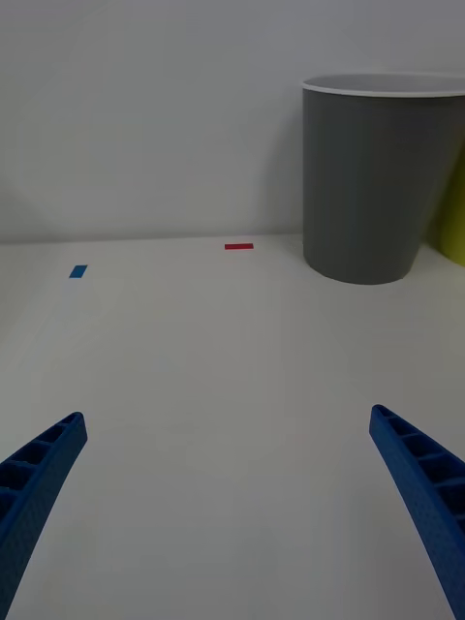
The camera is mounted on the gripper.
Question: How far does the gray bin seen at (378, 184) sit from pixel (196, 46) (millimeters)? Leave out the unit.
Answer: 295

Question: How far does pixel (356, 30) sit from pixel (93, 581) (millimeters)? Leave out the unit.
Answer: 631

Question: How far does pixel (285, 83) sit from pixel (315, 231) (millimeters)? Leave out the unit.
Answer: 203

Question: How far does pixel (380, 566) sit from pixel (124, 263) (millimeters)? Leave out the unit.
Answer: 488

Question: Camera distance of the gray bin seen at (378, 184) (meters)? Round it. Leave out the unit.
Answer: 0.42

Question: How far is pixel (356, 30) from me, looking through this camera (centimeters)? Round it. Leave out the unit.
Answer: 48

